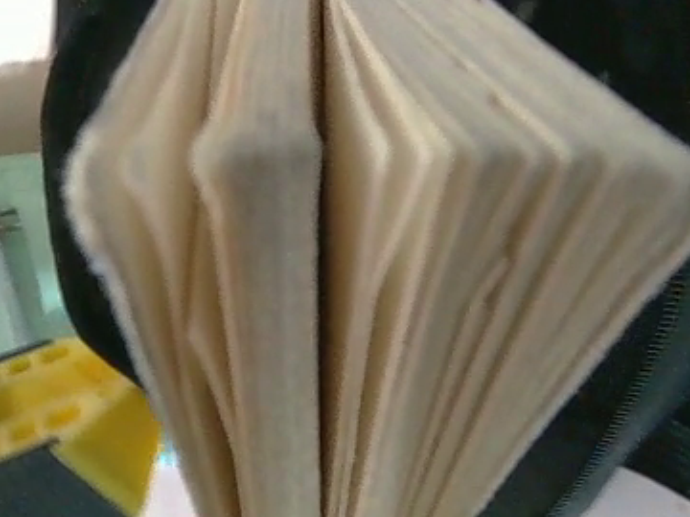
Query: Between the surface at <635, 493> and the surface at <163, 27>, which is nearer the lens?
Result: the surface at <163, 27>
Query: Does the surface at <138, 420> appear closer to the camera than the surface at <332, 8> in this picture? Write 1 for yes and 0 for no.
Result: 0
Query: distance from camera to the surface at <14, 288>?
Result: about 26.4 inches
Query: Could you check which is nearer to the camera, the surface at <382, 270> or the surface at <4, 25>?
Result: the surface at <382, 270>
